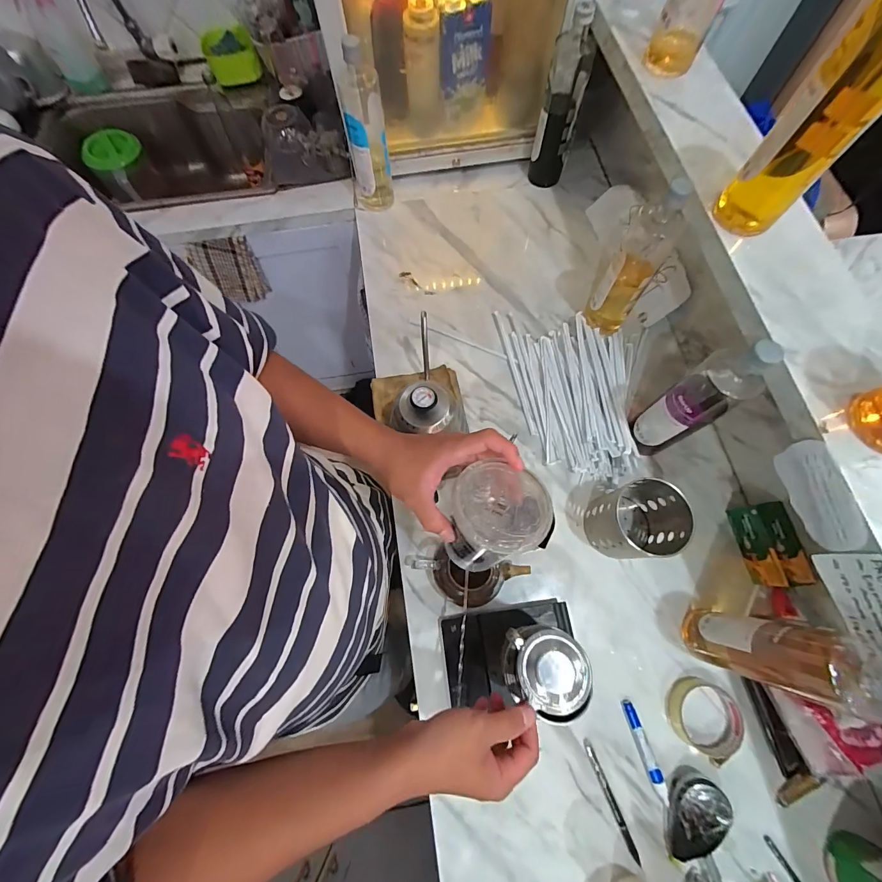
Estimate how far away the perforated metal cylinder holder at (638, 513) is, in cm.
54.5
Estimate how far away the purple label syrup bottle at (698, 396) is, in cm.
52.2
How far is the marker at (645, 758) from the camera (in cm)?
50.1
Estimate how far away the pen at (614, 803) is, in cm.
49.0
